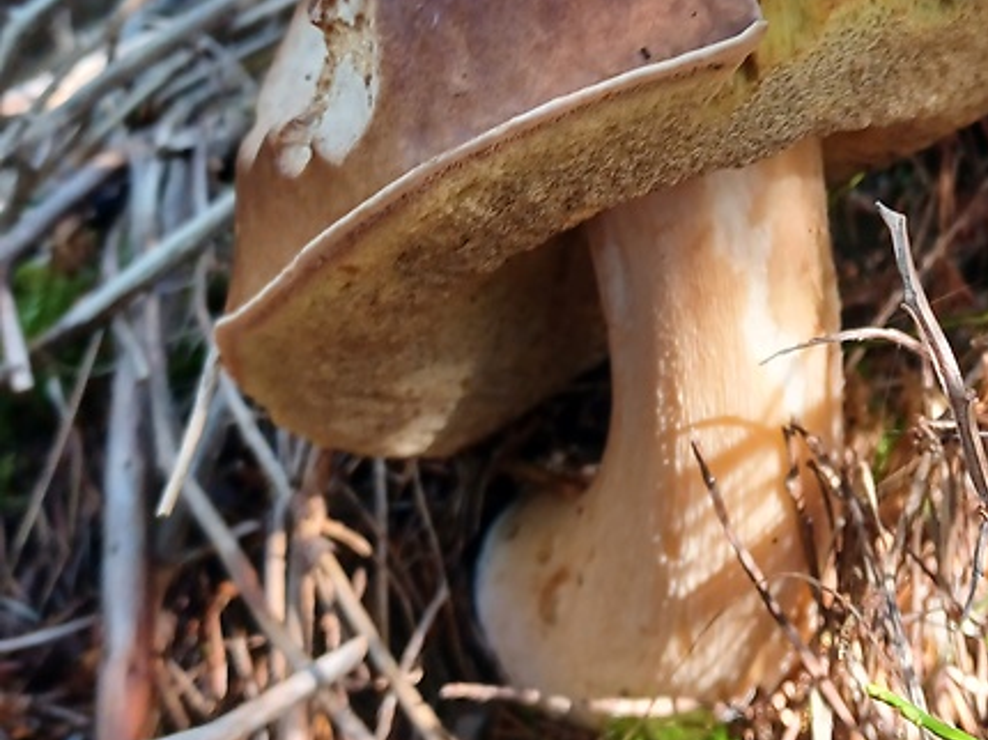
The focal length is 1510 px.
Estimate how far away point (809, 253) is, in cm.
27.5
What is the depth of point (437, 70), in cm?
19.9
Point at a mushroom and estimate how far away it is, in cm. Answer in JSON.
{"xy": [644, 162], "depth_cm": 22.9}
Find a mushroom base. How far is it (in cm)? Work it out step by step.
Position in the image: (669, 410)
Endpoints: (600, 699), (784, 152)
Apparent size = √((784 - 600)² + (699 - 152)²) = 577 px
Physical size ≈ 10.4 cm
Distance from the camera = focal length × physical size / apparent size = 1510 × 10.4 / 577 = 27.2 cm
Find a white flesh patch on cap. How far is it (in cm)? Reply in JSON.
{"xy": [322, 81], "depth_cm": 22.0}
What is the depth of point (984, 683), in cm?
26.0
